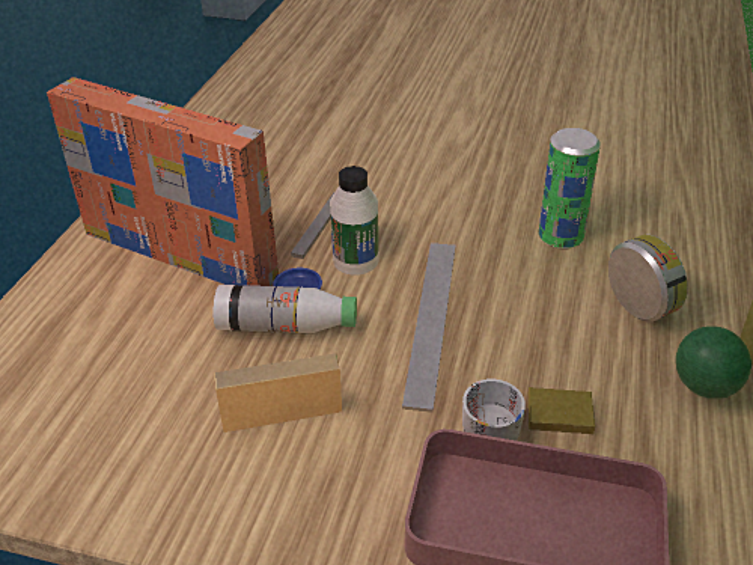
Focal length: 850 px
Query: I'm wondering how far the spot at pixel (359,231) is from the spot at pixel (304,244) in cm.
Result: 9.5cm
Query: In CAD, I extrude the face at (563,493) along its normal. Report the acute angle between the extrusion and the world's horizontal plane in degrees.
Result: 90°
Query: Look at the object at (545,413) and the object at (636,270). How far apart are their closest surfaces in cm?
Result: 11.6cm
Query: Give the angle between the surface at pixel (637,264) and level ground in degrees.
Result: 89°
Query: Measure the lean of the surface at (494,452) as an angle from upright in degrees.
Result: 0°
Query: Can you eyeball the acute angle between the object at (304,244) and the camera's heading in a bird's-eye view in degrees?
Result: 21°
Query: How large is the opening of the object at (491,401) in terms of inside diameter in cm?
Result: 4.9cm
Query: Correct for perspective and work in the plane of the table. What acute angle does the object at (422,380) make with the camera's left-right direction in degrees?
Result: 81°
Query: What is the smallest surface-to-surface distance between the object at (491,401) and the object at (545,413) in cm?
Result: 0.7cm
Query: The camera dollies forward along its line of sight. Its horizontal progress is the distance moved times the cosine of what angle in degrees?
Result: 41°
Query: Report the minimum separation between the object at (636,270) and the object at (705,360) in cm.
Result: 3.8cm
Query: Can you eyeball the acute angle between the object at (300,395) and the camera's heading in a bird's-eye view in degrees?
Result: 79°
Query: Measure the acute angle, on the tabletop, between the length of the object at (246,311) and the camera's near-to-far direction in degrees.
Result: 85°
